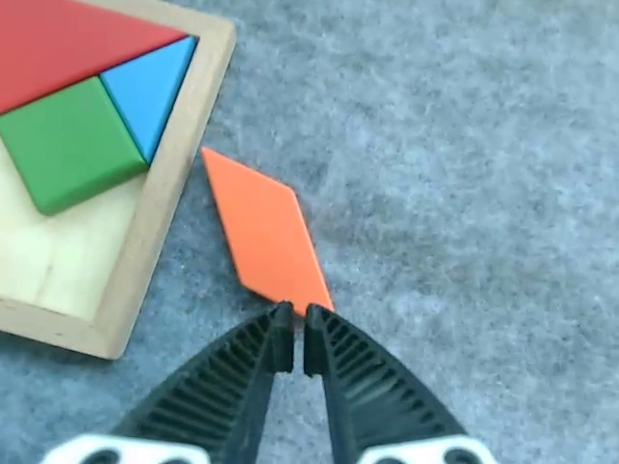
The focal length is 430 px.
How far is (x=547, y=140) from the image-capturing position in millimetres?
167

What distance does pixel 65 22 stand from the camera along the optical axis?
15.0 centimetres

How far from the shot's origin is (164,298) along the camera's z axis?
141mm

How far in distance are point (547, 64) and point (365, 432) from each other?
6.48 inches

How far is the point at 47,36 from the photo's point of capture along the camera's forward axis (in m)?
0.148

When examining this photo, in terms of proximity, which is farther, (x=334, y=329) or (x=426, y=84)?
(x=426, y=84)

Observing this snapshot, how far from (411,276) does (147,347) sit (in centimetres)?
8.9

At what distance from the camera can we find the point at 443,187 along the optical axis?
0.519 ft

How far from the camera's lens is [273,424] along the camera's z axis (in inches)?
5.35

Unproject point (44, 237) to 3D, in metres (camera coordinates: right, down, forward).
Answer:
(-0.088, 0.002, 0.140)

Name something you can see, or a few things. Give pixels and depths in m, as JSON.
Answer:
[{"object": "orange parallelogram", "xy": [266, 229], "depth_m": 0.138}]

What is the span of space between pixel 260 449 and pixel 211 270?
5.8cm

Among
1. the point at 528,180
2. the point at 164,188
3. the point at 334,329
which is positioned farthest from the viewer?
the point at 528,180

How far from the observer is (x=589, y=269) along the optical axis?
0.513 feet

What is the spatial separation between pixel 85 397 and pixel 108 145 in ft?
0.258

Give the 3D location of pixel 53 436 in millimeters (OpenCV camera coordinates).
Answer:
(-79, 60, 128)

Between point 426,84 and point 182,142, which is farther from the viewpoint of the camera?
point 426,84

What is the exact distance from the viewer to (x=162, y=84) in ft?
0.487
